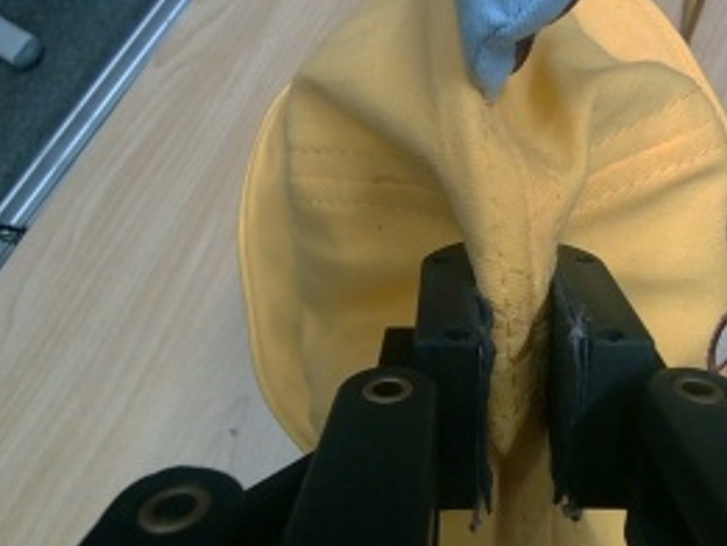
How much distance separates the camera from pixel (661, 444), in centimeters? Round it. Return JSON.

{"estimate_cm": 6}

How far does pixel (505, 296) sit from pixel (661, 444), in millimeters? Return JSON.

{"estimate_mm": 32}

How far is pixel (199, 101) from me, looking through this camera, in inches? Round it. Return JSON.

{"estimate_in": 17}

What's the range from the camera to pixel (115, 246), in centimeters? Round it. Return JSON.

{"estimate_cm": 42}

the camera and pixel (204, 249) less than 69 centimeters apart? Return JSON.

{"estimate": true}

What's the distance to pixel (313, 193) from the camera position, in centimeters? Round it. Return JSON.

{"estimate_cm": 13}

